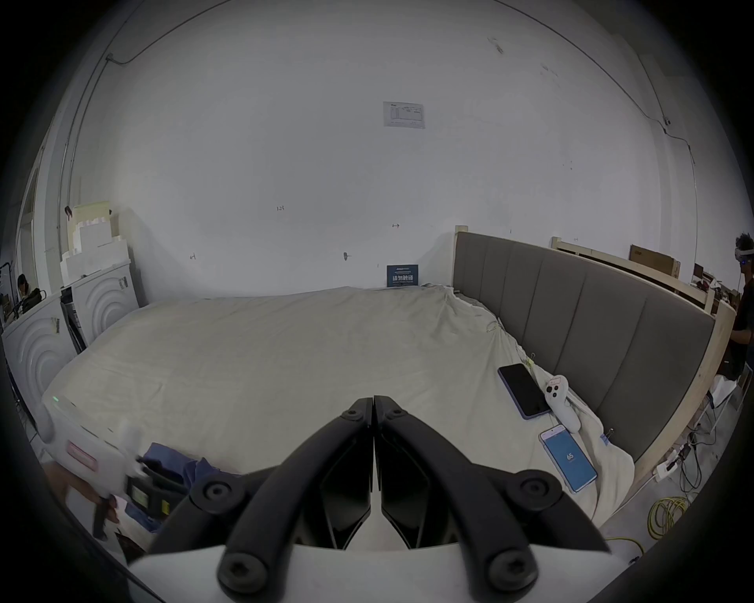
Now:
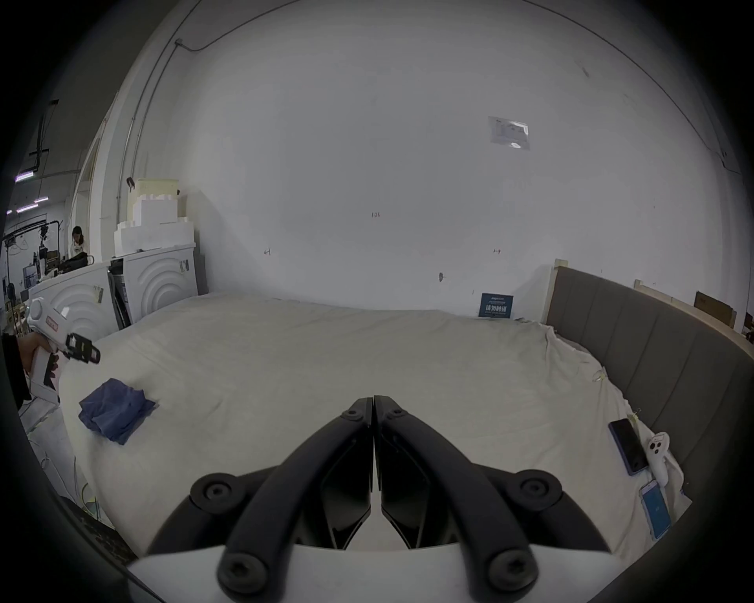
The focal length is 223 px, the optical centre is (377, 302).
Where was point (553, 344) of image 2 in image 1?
[449, 302]
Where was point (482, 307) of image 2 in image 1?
[389, 279]
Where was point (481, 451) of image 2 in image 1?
[352, 396]
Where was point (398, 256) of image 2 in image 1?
[304, 242]
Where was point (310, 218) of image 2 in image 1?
[225, 219]
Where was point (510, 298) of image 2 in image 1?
[415, 267]
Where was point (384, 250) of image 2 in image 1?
[291, 239]
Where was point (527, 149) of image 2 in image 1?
[423, 128]
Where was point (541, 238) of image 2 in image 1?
[439, 208]
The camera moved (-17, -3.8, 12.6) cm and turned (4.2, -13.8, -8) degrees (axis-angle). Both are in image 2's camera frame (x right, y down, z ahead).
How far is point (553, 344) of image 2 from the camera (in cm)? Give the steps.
In image 1: (449, 302)
Lens distortion: too large to triangulate
Estimated depth ≈ 66.5 cm
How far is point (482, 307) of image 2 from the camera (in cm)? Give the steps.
In image 1: (389, 279)
Lens distortion: too large to triangulate
Estimated depth ≈ 106.5 cm
